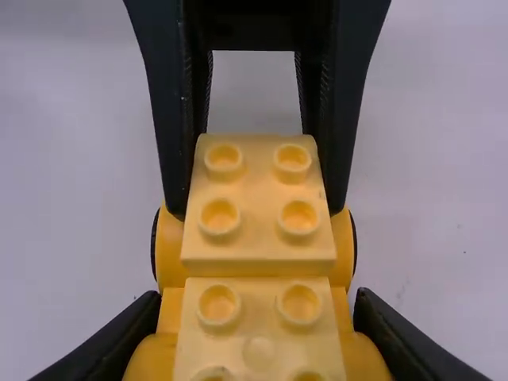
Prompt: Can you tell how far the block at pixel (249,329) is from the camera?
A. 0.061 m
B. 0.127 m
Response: A

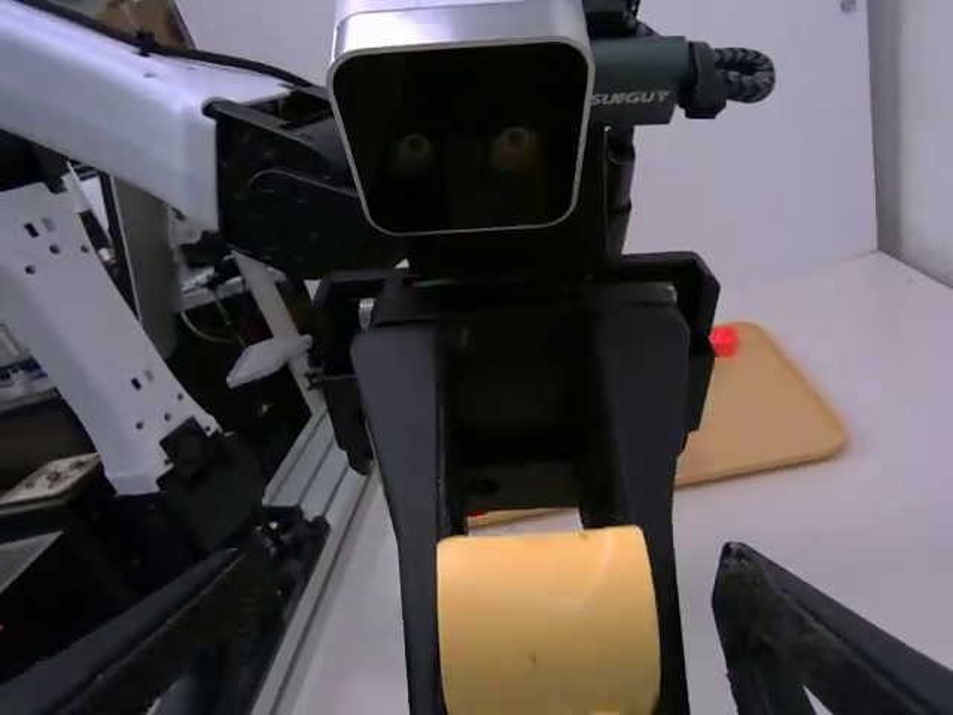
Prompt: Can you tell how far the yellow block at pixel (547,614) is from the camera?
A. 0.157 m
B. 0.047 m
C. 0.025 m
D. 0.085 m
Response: D

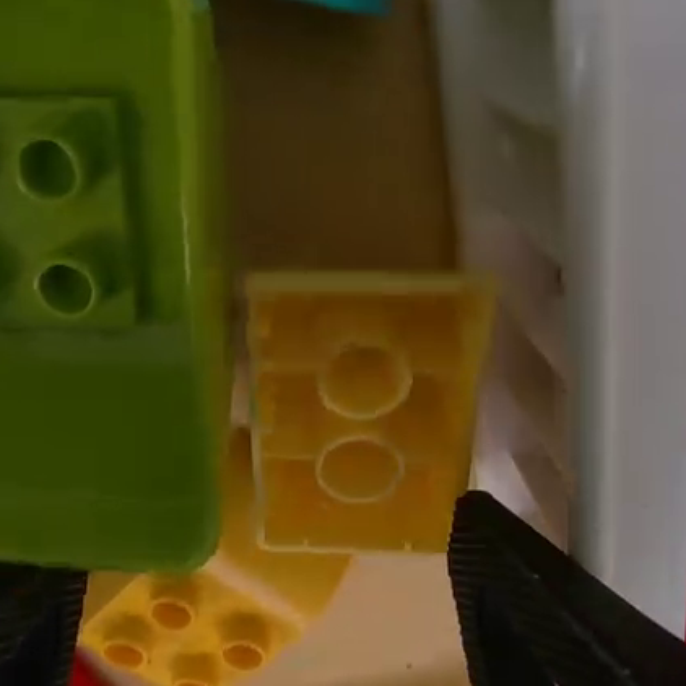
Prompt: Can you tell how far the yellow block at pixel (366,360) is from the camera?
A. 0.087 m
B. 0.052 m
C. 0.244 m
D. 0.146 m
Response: A

